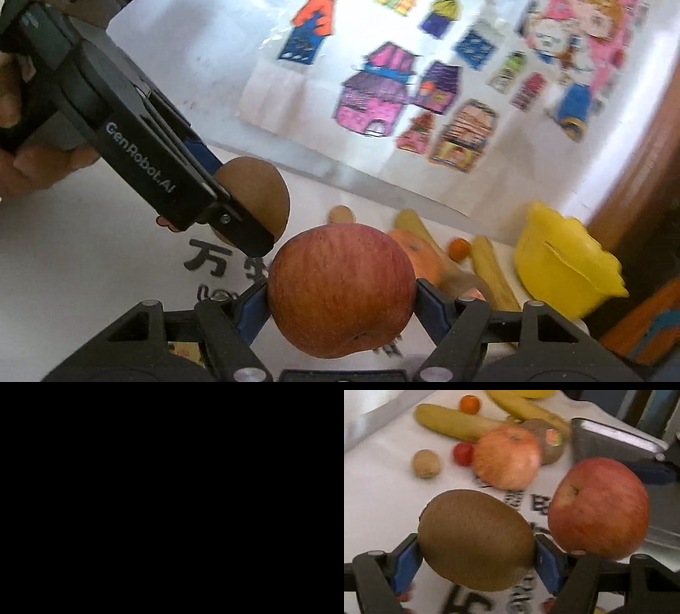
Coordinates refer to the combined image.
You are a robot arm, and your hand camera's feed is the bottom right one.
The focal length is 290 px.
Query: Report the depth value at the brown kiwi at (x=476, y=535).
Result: 0.125 metres.
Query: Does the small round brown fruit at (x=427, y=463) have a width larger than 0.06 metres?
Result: No.
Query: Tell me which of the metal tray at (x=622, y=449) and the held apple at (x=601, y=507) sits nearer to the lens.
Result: The held apple.
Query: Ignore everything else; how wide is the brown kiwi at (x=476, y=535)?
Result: 0.059 metres.
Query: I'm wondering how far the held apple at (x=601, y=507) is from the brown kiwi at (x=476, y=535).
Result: 0.073 metres.
